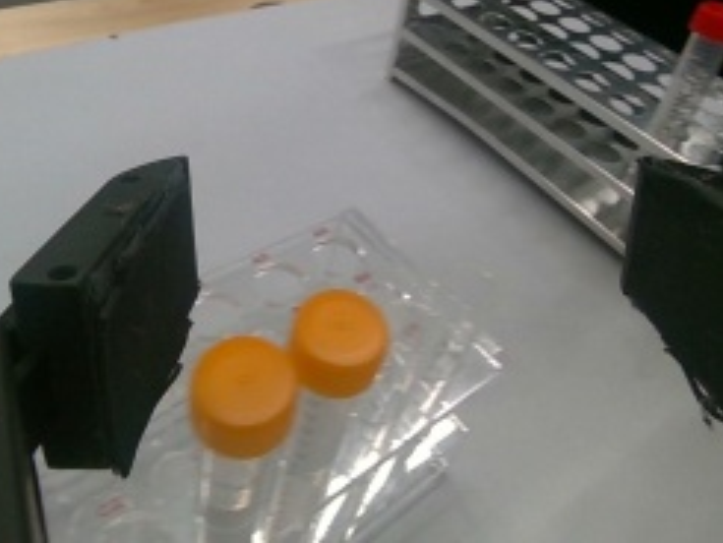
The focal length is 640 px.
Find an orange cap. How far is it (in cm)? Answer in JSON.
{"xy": [243, 388], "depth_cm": 11.9}
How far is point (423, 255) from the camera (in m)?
0.324
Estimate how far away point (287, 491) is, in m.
0.159
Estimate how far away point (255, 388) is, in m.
0.119
